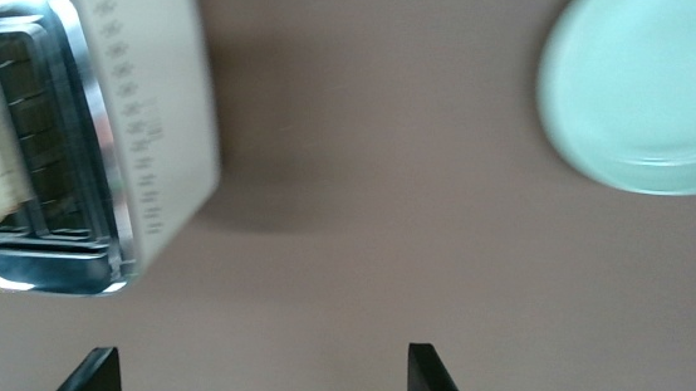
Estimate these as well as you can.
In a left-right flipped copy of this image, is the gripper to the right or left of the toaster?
left
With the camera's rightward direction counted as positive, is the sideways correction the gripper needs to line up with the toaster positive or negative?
negative
